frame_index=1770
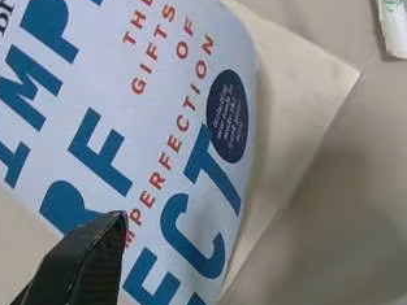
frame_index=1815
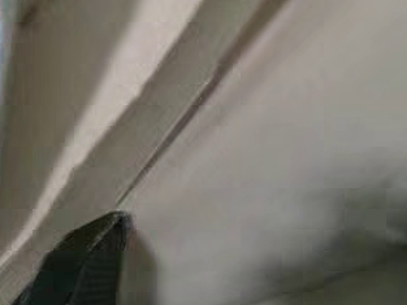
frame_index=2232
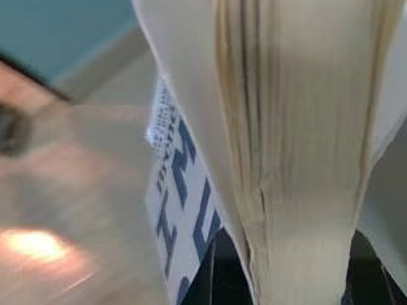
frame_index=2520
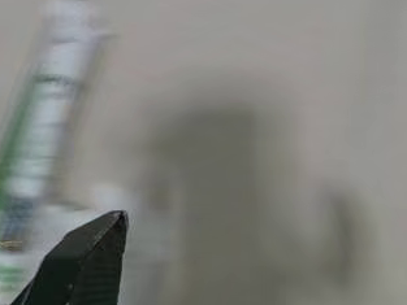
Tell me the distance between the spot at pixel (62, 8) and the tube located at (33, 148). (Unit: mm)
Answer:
72 mm.
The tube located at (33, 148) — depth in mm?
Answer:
242 mm.
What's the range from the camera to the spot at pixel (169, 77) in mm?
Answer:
252 mm.
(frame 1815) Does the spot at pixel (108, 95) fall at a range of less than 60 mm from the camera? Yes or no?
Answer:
No.
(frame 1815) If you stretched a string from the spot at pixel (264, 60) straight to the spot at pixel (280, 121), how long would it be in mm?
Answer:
11 mm.
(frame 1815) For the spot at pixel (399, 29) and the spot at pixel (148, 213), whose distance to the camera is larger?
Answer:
The spot at pixel (148, 213).
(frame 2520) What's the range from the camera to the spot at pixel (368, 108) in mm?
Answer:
246 mm.
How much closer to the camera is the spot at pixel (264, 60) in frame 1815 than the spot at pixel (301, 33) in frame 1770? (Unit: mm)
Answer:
142 mm.
